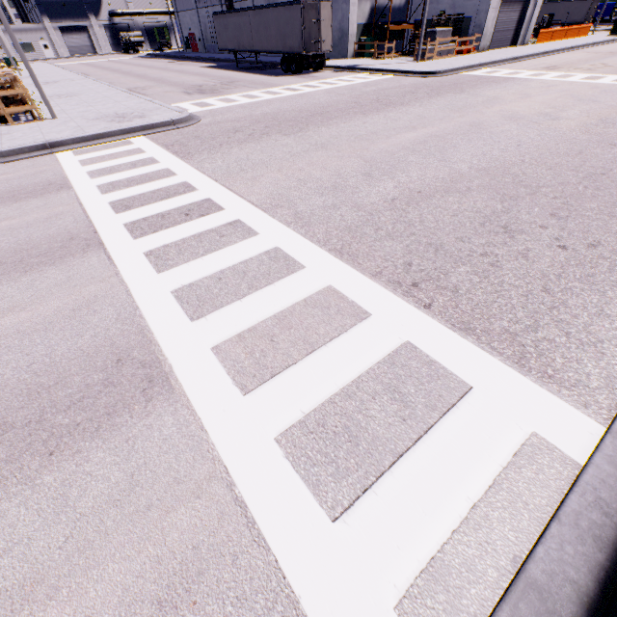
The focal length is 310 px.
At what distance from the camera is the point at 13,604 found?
6.82 ft

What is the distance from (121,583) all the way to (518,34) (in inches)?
1764

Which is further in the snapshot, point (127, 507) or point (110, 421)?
point (110, 421)

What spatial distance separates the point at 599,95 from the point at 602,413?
17.2m

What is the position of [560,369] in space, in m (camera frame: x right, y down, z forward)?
(2.65, 0.64, 3.24)

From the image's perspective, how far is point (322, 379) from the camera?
3.29 m

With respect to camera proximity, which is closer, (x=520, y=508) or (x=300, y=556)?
(x=300, y=556)

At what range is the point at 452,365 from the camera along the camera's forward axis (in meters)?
3.34

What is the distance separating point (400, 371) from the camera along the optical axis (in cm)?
331

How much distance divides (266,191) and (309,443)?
5924mm

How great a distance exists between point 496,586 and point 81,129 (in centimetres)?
1608

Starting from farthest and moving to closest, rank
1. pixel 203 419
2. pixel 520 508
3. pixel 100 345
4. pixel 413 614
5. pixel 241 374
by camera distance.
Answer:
pixel 100 345 > pixel 241 374 > pixel 203 419 > pixel 520 508 > pixel 413 614

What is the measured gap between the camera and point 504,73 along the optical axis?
19.1 metres

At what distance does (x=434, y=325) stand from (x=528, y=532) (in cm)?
210

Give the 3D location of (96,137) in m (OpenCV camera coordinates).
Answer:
(-7.57, -6.12, 11.03)

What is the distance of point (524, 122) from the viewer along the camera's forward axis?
412 inches

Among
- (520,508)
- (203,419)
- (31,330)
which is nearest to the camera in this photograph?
(520,508)

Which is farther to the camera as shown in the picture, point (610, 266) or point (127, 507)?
point (610, 266)

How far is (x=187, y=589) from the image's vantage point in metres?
2.10

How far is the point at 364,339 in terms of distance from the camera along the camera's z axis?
3.67 m

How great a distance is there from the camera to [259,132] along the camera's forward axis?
11117mm

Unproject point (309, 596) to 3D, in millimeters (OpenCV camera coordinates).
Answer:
(10, 1906, 2043)

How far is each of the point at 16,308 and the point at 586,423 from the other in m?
6.95
